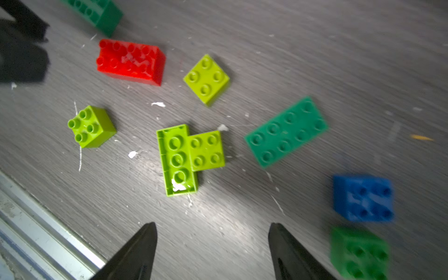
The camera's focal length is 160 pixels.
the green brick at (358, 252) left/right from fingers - Right by 11.4cm.
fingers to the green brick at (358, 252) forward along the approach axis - 1.4cm.
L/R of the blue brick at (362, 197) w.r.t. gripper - Right.
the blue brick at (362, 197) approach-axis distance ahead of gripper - 3.0cm.
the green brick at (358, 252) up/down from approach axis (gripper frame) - Down by 4.3cm.
